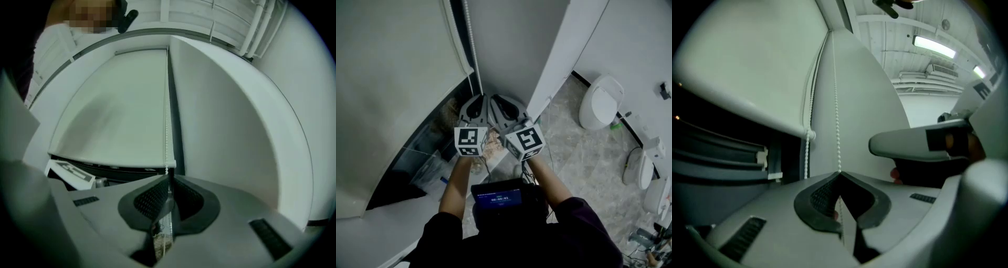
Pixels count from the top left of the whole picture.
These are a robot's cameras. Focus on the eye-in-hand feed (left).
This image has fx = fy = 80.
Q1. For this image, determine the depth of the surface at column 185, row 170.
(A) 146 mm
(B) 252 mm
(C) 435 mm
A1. B

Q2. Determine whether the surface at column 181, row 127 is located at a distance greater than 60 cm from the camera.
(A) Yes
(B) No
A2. B

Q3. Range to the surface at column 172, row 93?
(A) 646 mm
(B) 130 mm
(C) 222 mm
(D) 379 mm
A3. D

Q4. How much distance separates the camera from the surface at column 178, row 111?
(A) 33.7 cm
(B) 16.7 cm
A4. A

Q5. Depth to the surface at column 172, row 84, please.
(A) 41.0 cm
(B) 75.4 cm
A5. A

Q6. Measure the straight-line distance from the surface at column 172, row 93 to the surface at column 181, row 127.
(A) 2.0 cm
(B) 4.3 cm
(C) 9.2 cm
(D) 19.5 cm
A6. D

